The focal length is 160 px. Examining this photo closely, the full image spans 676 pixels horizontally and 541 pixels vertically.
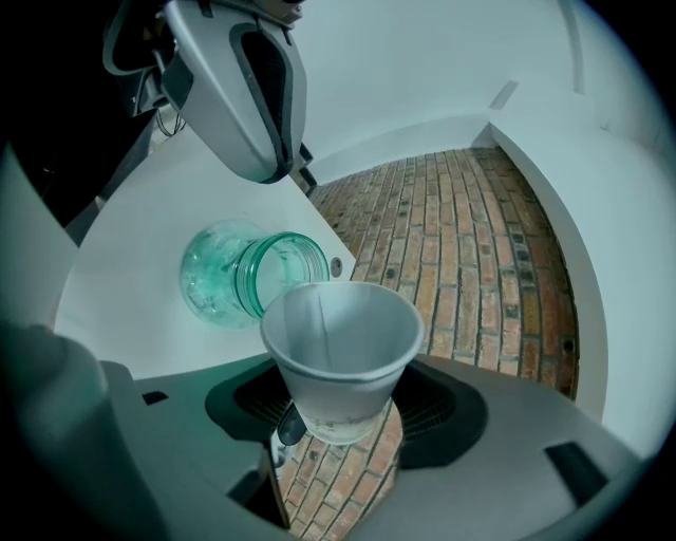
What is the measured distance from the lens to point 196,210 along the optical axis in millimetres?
207

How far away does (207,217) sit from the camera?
0.734 ft

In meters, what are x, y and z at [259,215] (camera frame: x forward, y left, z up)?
(0.305, 0.171, 0.125)

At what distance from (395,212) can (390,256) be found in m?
0.239

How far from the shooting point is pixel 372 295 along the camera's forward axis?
0.097 metres

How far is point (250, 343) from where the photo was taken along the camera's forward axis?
0.295m

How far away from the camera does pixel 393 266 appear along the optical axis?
0.527 meters

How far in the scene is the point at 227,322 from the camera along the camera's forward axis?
10.17 inches

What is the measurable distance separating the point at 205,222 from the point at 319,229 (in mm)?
293

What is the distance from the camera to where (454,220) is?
0.491m

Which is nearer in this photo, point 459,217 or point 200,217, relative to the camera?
point 200,217

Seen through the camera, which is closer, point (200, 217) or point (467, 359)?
point (200, 217)

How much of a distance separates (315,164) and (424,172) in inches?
37.31

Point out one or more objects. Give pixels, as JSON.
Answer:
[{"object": "white cup", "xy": [340, 343]}]

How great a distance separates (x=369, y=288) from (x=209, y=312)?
0.942ft

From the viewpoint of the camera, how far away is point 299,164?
127.3cm

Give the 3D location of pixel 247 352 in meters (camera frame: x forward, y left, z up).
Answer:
(0.288, 0.194, -0.162)

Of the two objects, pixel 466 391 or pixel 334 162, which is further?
pixel 334 162
